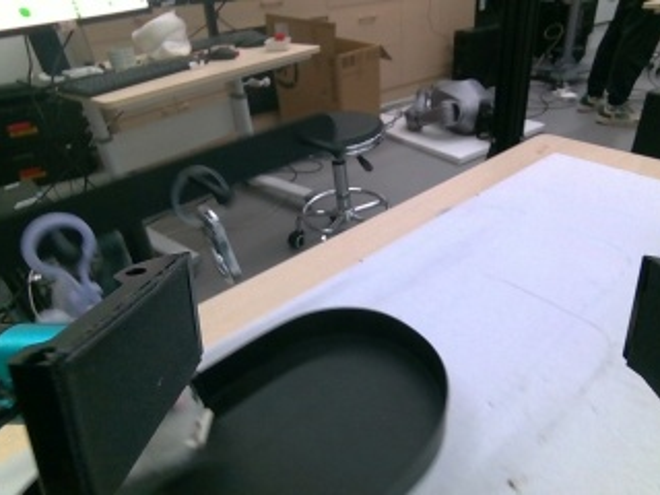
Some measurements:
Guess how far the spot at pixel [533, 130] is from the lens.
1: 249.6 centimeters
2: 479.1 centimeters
1
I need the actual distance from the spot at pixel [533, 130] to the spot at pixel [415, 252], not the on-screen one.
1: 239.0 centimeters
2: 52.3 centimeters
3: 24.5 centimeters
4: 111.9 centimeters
1
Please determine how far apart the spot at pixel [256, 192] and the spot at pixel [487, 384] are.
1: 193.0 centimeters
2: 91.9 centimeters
1
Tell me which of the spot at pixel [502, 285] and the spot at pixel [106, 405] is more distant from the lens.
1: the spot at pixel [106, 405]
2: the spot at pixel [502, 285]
2
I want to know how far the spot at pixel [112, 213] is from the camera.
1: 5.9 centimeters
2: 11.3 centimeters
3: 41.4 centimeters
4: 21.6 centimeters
4
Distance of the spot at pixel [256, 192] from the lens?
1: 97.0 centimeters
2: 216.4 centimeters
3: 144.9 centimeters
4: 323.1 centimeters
2
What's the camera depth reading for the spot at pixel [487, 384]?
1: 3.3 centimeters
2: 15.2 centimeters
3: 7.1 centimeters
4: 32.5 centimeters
4
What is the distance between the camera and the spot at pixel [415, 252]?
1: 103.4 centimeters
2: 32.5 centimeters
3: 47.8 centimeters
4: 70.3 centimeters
3
